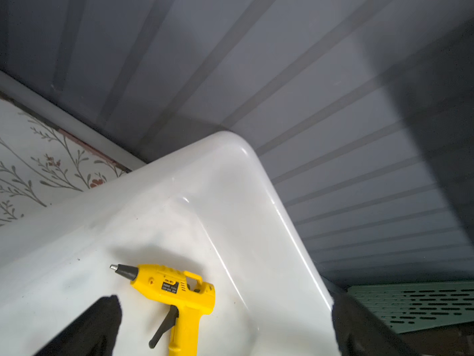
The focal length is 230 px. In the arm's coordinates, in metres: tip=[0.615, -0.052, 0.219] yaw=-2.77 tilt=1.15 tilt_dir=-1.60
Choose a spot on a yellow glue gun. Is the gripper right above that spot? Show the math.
Yellow glue gun: pixel (159, 282)
Going straight down, the gripper lands at: (94, 314)
Error right in the image ~ 0.051 m
Error up in the image ~ 0.029 m
Image right, in the arm's axes = (cos(yaw), sin(yaw)) = (cos(-2.77), sin(-2.77)) = (-0.932, -0.363)
Image up, in the arm's axes = (-sin(yaw), cos(yaw)) = (0.363, -0.932)
Move = error right * image right + error up * image up = 0.051 * (-0.932, -0.363) + 0.029 * (0.363, -0.932) = (-0.037, -0.046) m
Goal = tip + move = (0.615, -0.052) + (-0.037, -0.046) = (0.578, -0.098) m
Distance to move = sqrt((-0.037)**2 + (-0.046)**2) = 0.059 m
Lined up (within 0.02 m)? 0.059 >= 0.02, so no
